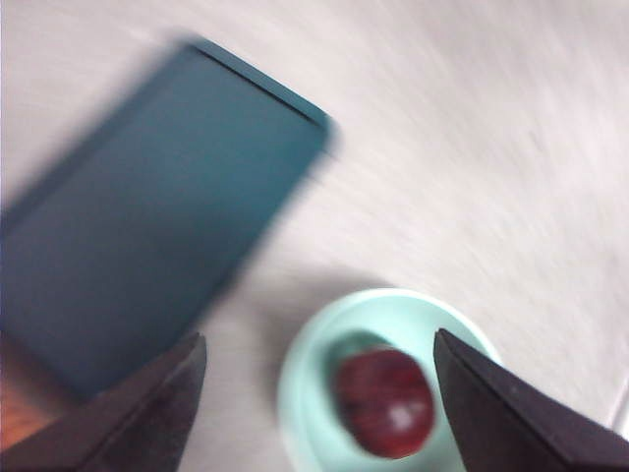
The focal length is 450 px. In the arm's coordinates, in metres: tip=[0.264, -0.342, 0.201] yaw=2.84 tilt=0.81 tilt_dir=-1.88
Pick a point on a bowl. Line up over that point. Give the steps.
Bowl: pixel (306, 393)
Going straight down, the gripper lands at: (324, 405)
Error right in the picture ≈ -0.012 m
Error up in the picture ≈ 0.007 m
Picture right, in the arm's axes = (cos(yaw), sin(yaw)) = (cos(2.84), sin(2.84)) = (-0.955, 0.297)
Picture up, in the arm's axes = (-sin(yaw), cos(yaw)) = (-0.297, -0.955)
Move = error right × picture right + error up × picture up = -0.012 × (-0.955, 0.297) + 0.007 × (-0.297, -0.955) = (0.009, -0.010) m
Goal = tip + move = (0.264, -0.342) + (0.009, -0.010) = (0.273, -0.352) m
Length of the move = √(0.009² + (-0.010)²) = 0.013 m
Already lined up (within 0.02 m)? 0.013 < 0.02, so yes
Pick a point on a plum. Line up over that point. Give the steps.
Plum: pixel (385, 401)
Going straight down, the gripper lands at: (324, 405)
Error right in the picture ≈ 0.031 m
Error up in the picture ≈ -0.003 m
Picture right, in the arm's axes = (cos(yaw), sin(yaw)) = (cos(2.84), sin(2.84)) = (-0.955, 0.297)
Picture up, in the arm's axes = (-sin(yaw), cos(yaw)) = (-0.297, -0.955)
Move = error right × picture right + error up × picture up = 0.031 × (-0.955, 0.297) + (-0.003) × (-0.297, -0.955) = (-0.029, 0.012) m
Goal = tip + move = (0.264, -0.342) + (-0.029, 0.012) = (0.235, -0.330) m
Length of the move = √((-0.029)² + 0.012²) = 0.031 m
Already lined up (within 0.02 m)? 0.031 ≥ 0.02, so no
